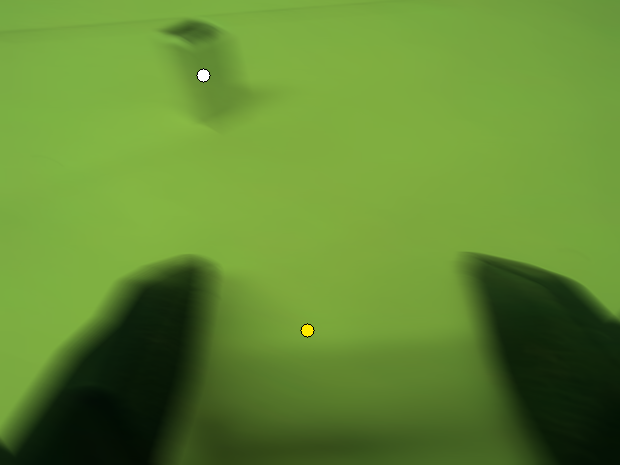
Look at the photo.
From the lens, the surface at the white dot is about 14.1 cm away.
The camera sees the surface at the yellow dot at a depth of 9.5 cm.
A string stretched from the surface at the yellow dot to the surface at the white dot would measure 10.2 cm.
